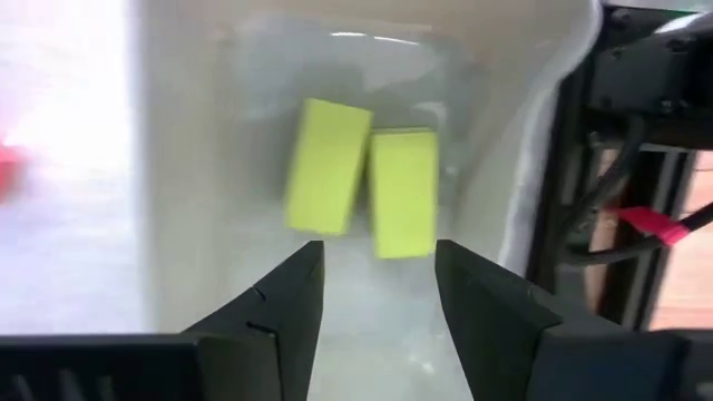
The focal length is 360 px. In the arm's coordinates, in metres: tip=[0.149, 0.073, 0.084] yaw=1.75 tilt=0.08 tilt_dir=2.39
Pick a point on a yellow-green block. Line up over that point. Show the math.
Yellow-green block: at (328, 160)
Where the gripper would land: (366, 194)
Offset right in the picture ≈ -0.018 m
Offset up in the picture ≈ 0.017 m
Picture right, in the arm's axes = (cos(yaw), sin(yaw)) = (cos(1.75), sin(1.75)) = (-0.178, 0.984)
Picture up, in the arm's axes = (-sin(yaw), cos(yaw)) = (-0.984, -0.178)
Move = offset right * picture right + offset up * picture up = -0.018 * (-0.178, 0.984) + 0.017 * (-0.984, -0.178) = (-0.014, -0.021) m
Target = tip + move = (0.149, 0.073) + (-0.014, -0.021) = (0.135, 0.052) m
Length of the move = sqrt((-0.014)^2 + (-0.021)^2) = 0.025 m
Lined up already (within 0.02 m)? 0.025 >= 0.02, so no
